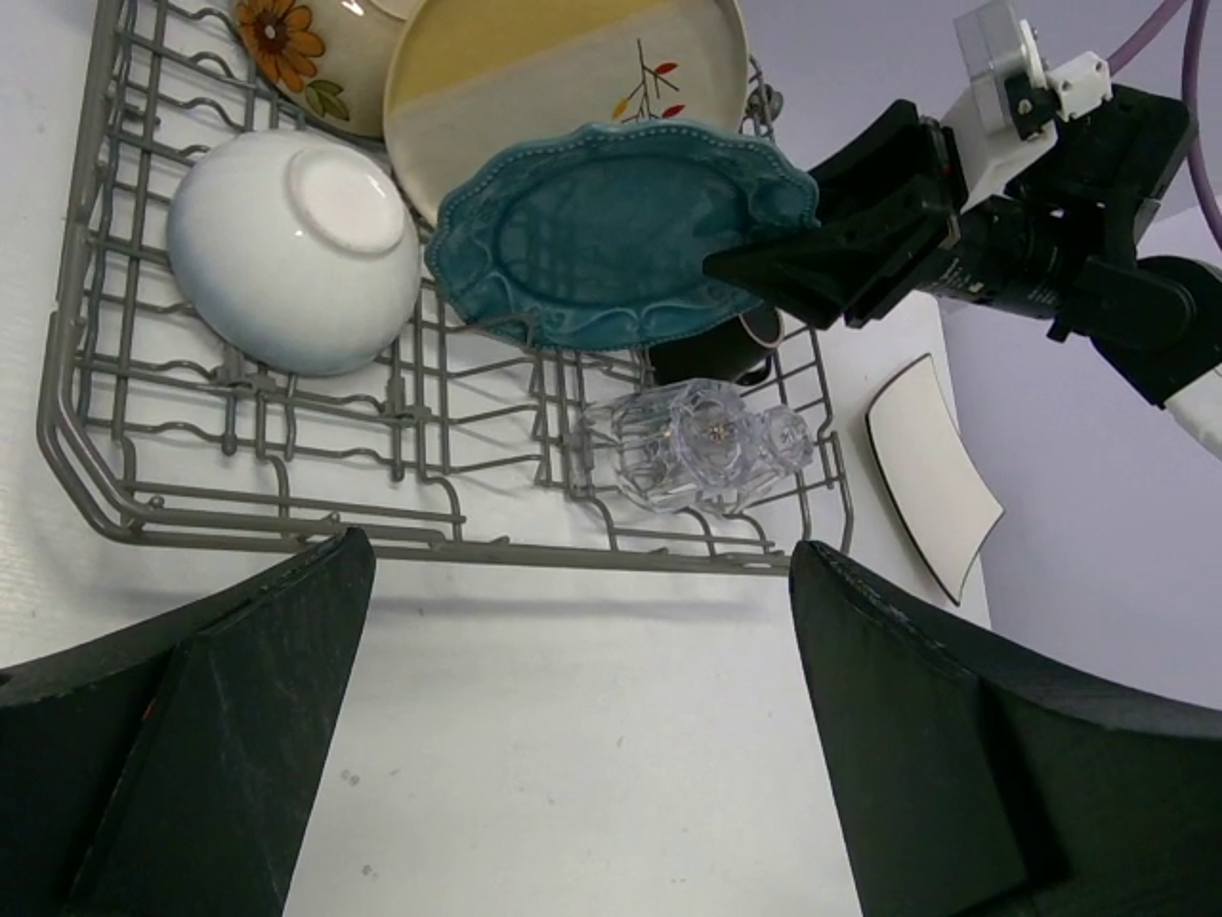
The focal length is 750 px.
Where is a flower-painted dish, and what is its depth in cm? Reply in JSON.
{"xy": [306, 39], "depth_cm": 38.8}
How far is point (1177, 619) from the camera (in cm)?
74.5
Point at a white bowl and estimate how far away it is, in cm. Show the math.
Location: (291, 249)
Endpoints: (214, 331), (379, 166)
Span in the image = sqrt((379 - 214)^2 + (331 - 166)^2) = 233 px
Real span: about 10.6 cm
Distance from the camera = focal length * real span / span in the image = 750 * 10.6 / 233 = 34.1 cm
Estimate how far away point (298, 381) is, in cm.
36.9
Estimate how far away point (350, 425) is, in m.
0.382
